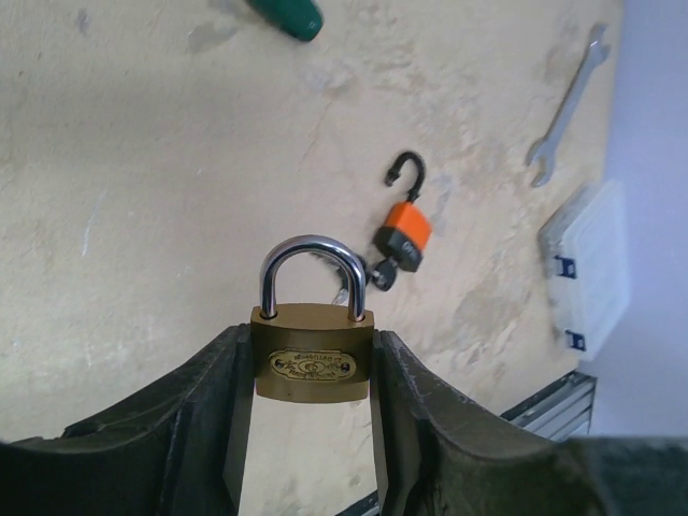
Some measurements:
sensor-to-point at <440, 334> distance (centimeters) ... 45.3
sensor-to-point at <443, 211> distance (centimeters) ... 42.4
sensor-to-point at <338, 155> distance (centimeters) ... 33.5
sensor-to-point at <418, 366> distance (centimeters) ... 10.7
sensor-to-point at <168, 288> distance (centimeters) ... 27.1
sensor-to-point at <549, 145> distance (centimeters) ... 52.0
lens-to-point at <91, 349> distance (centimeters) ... 24.9
